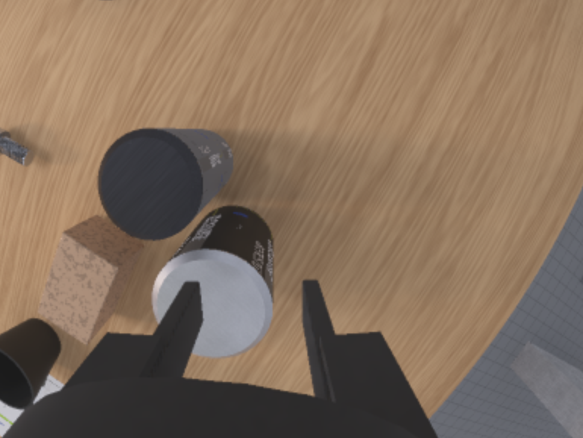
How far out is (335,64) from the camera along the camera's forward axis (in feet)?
0.899

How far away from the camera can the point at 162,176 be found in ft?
0.514

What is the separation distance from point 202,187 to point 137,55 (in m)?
0.179

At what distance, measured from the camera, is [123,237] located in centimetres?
28.8

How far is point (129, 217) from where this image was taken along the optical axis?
0.160 meters

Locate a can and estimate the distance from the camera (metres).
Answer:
(224,279), 0.182 metres

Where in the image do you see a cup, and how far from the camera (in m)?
[28, 352], 0.262 m

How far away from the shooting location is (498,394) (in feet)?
3.889

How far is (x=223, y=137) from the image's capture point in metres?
0.284

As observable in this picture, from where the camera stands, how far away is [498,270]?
12.71 inches

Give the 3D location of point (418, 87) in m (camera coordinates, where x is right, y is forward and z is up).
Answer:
(0.106, 0.280, 0.109)

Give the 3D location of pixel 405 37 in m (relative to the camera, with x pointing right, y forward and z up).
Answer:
(0.095, 0.270, 0.149)

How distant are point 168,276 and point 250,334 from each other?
53mm

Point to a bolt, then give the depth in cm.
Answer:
(6,146), 25.6 cm

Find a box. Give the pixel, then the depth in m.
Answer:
(88, 276), 0.244 m

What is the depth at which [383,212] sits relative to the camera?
0.997 ft
